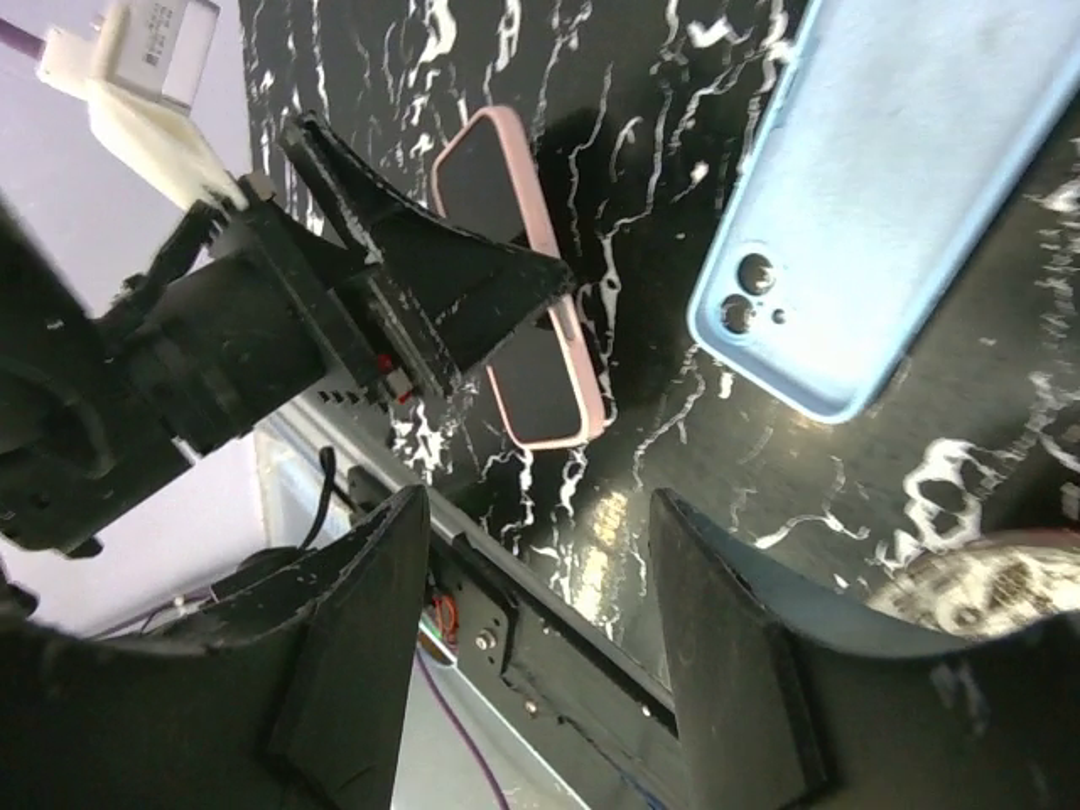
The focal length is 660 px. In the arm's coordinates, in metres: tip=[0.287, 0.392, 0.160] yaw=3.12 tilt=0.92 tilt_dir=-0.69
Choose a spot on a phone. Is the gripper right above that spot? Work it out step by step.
Phone: at (485, 184)
Going straight down, the gripper lands at: (823, 368)
Error right in the picture ≈ -0.146 m
Error up in the picture ≈ 0.064 m
Picture right, in the arm's axes = (cos(yaw), sin(yaw)) = (cos(3.12), sin(3.12)) = (-1.000, 0.022)
Picture up, in the arm's axes = (-sin(yaw), cos(yaw)) = (-0.022, -1.000)
Move = error right × picture right + error up × picture up = -0.146 × (-1.000, 0.022) + 0.064 × (-0.022, -1.000) = (0.145, -0.067) m
New position = tip + move = (0.287, 0.392) + (0.145, -0.067) = (0.432, 0.325) m
Distance to move = √(0.145² + (-0.067)²) = 0.160 m
Lined up (within 0.02 m)? 0.160 ≥ 0.02, so no
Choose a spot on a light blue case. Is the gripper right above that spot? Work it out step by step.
Light blue case: at (913, 108)
Going straight down, the gripper lands at: (823, 368)
Error right in the picture ≈ 0.018 m
Error up in the picture ≈ 0.087 m
Picture right, in the arm's axes = (cos(yaw), sin(yaw)) = (cos(3.12), sin(3.12)) = (-1.000, 0.022)
Picture up, in the arm's axes = (-sin(yaw), cos(yaw)) = (-0.022, -1.000)
Move = error right × picture right + error up × picture up = 0.018 × (-1.000, 0.022) + 0.087 × (-0.022, -1.000) = (-0.020, -0.087) m
New position = tip + move = (0.287, 0.392) + (-0.020, -0.087) = (0.267, 0.305) m
Distance to move = √((-0.020)² + (-0.087)²) = 0.089 m
Lined up (within 0.02 m)? 0.089 ≥ 0.02, so no
